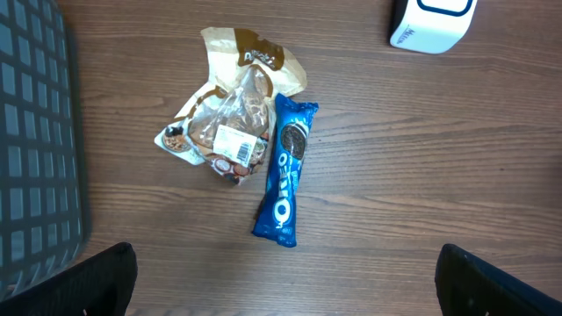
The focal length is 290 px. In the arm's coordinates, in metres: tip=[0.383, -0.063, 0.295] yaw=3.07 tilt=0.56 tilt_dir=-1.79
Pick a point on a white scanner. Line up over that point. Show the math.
White scanner: pixel (432, 21)
Spot straight below the gripper: (261, 203)
Gap right in the image ≈ 0.216 m
Gap up in the image ≈ 0.240 m
Image right, in the arm's axes = (cos(yaw), sin(yaw)) = (cos(3.07), sin(3.07)) = (-0.997, 0.072)
Image up, in the arm's axes = (-sin(yaw), cos(yaw)) = (-0.072, -0.997)
Move = gap right * image right + gap up * image up = 0.216 * (-0.997, 0.072) + 0.240 * (-0.072, -0.997) = (-0.233, -0.224) m
New position = tip + move = (0.383, -0.063) + (-0.233, -0.224) = (0.150, -0.287) m
Distance to move = sqrt((-0.233)^2 + (-0.224)^2) = 0.323 m
Lined up before moving (within 0.02 m)? 0.323 >= 0.02, so no
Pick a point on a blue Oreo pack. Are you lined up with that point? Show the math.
Blue Oreo pack: pixel (276, 223)
Spot straight below the gripper: (261, 203)
Gap right in the image ≈ 0.019 m
Gap up in the image ≈ -0.023 m
Image right, in the arm's axes = (cos(yaw), sin(yaw)) = (cos(3.07), sin(3.07)) = (-0.997, 0.072)
Image up, in the arm's axes = (-sin(yaw), cos(yaw)) = (-0.072, -0.997)
Move = gap right * image right + gap up * image up = 0.019 * (-0.997, 0.072) + (-0.023) * (-0.072, -0.997) = (-0.017, 0.024) m
New position = tip + move = (0.383, -0.063) + (-0.017, 0.024) = (0.366, -0.039) m
Distance to move = sqrt((-0.017)^2 + 0.024^2) = 0.029 m
Lined up (within 0.02 m)? 0.029 >= 0.02, so no
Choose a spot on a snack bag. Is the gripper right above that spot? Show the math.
Snack bag: pixel (219, 131)
Spot straight below the gripper: (261, 203)
Gap right in the image ≈ -0.053 m
Gap up in the image ≈ 0.089 m
Image right, in the arm's axes = (cos(yaw), sin(yaw)) = (cos(3.07), sin(3.07)) = (-0.997, 0.072)
Image up, in the arm's axes = (-sin(yaw), cos(yaw)) = (-0.072, -0.997)
Move = gap right * image right + gap up * image up = -0.053 * (-0.997, 0.072) + 0.089 * (-0.072, -0.997) = (0.046, -0.093) m
New position = tip + move = (0.383, -0.063) + (0.046, -0.093) = (0.429, -0.156) m
Distance to move = sqrt(0.046^2 + (-0.093)^2) = 0.104 m
Lined up (within 0.02 m)? 0.104 >= 0.02, so no
